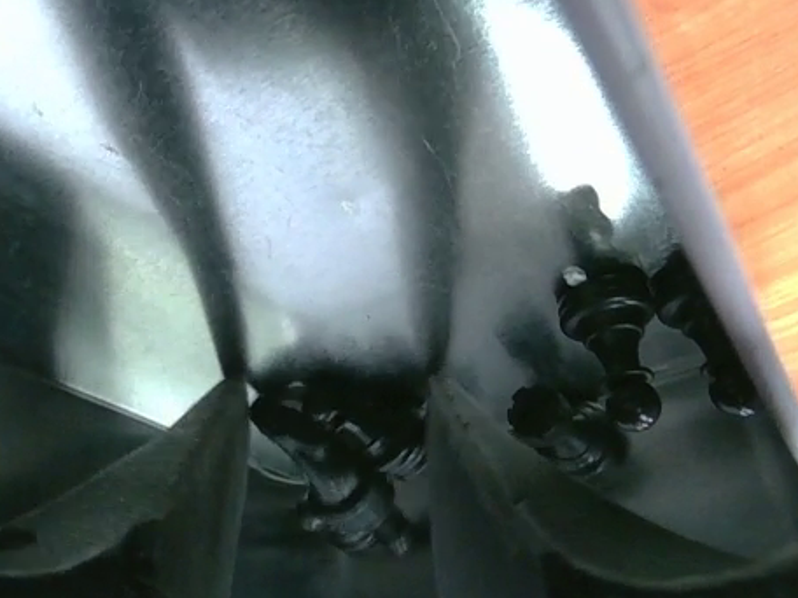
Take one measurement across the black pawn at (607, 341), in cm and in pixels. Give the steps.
Physical span ≈ 2.5 cm
Opposite edges: (601, 265), (615, 421)
Span in the image = √((615 - 601)² + (421 - 265)²) = 157 px
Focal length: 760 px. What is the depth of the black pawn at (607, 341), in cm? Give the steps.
Distance from the camera = focal length × physical span / span in the image = 760 × 2.5 / 157 = 12.1 cm
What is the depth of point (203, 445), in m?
0.104
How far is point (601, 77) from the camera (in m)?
0.088
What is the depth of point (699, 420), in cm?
14.6
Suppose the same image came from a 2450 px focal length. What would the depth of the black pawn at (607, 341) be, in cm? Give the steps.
Distance from the camera = focal length × physical span / span in the image = 2450 × 2.5 / 157 = 39.0 cm
